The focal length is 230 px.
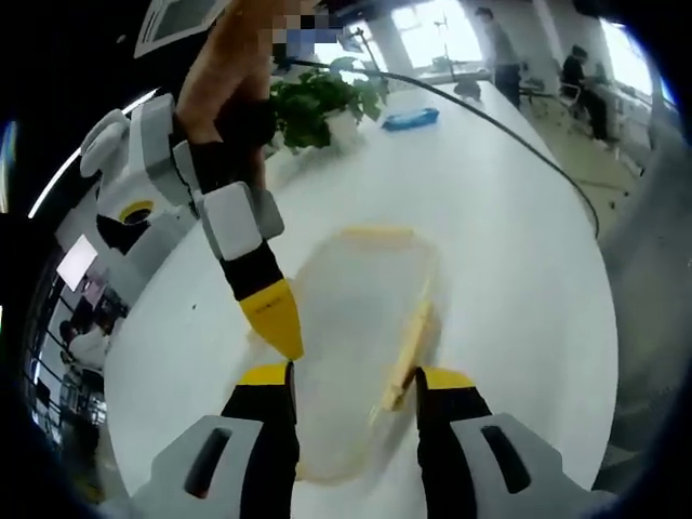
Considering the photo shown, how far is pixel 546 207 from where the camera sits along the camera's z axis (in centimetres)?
20.5

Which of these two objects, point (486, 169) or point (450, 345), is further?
point (486, 169)

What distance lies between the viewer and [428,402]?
7.1 centimetres

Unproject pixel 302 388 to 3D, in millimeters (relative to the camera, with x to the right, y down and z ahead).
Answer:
(-46, 118, 183)

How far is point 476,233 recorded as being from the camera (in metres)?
0.229

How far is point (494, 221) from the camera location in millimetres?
229

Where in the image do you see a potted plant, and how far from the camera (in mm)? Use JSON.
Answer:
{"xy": [319, 103], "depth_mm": 478}

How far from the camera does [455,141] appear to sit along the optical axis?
41.7cm

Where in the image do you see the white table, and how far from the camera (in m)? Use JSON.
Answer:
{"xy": [508, 250], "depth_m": 0.196}

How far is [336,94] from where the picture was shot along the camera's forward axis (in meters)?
0.483

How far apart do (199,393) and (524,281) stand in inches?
15.45

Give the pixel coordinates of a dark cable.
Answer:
(497,124)

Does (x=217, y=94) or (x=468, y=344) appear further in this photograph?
(x=468, y=344)

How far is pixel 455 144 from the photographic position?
0.405 meters

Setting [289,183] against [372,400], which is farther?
[289,183]

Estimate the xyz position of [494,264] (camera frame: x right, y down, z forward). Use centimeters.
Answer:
(13.9, 0.4, 19.4)

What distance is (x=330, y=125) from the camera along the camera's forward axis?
52.7 cm

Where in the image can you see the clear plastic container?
(353,323)

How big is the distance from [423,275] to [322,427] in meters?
0.170

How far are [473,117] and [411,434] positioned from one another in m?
0.728

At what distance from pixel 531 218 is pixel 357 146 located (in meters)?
0.527
